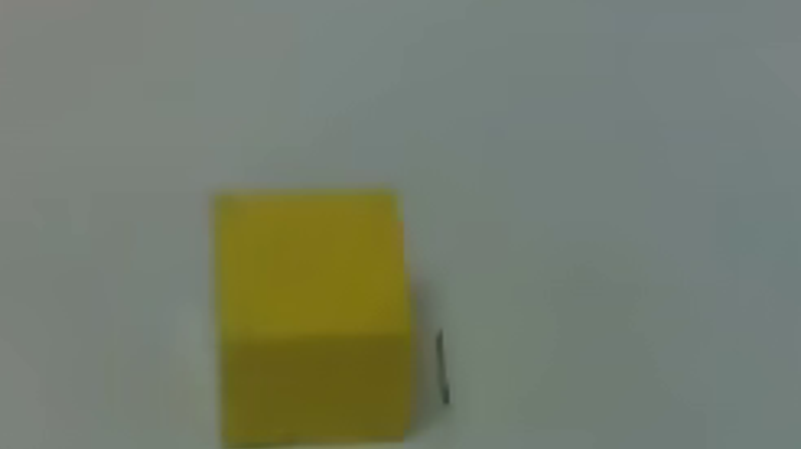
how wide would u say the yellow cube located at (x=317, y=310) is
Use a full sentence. The span of the yellow cube located at (x=317, y=310) from edge to edge is 3.8 centimetres.
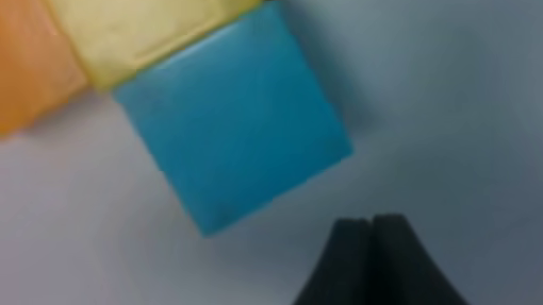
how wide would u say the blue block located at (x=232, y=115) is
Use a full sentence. The span of the blue block located at (x=232, y=115) from edge to edge is 4.0 centimetres.
